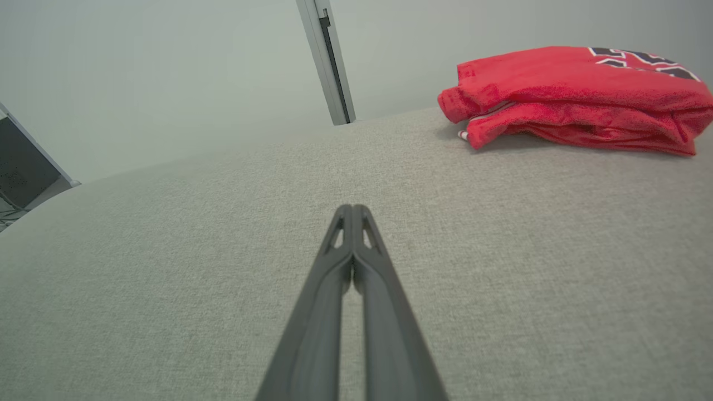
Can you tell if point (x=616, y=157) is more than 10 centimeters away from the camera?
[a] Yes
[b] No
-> a
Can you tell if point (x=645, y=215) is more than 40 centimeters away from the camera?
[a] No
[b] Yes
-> a
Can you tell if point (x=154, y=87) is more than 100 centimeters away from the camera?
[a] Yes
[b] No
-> b
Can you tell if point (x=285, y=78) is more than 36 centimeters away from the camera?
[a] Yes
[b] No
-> a
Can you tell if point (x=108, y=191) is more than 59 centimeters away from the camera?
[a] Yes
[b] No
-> b
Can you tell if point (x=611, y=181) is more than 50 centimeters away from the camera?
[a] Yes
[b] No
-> b
